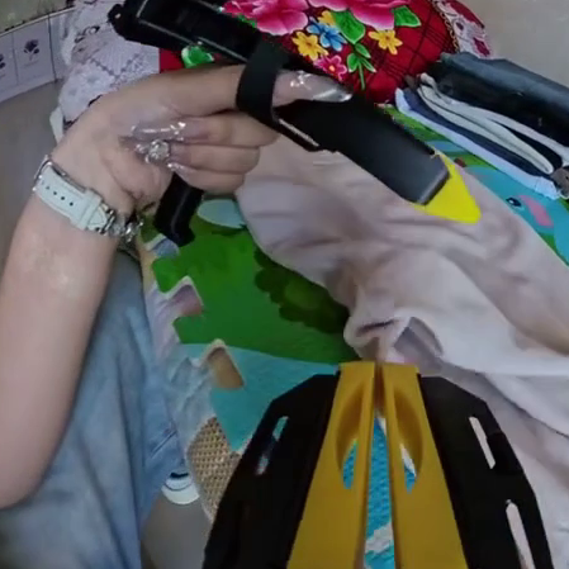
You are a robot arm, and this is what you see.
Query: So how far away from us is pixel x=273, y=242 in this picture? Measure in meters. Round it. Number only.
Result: 0.40
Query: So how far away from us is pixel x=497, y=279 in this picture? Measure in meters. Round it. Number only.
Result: 0.38
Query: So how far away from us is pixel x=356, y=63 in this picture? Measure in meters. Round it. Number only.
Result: 0.81
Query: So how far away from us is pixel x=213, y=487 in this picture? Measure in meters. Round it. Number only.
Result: 0.26
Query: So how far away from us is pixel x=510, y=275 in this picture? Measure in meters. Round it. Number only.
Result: 0.39
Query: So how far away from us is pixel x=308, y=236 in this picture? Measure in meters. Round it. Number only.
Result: 0.40
